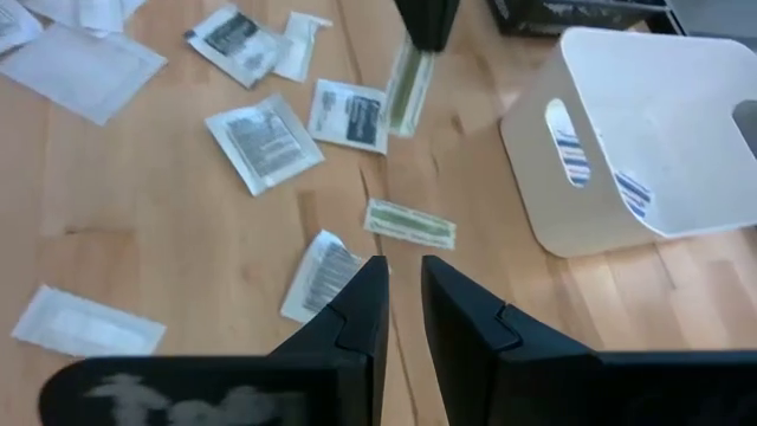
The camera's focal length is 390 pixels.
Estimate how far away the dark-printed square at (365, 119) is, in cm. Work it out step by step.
True span ≈ 2.1 cm
Edges: (348, 118), (378, 121)
Span in pixels = √((378 - 348)² + (121 - 118)²) = 30 px
Depth = focal length × true span / span in pixels = 390 × 2.1 / 30 = 27.3 cm
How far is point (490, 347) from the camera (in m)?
0.060
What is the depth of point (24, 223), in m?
0.192
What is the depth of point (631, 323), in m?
0.272
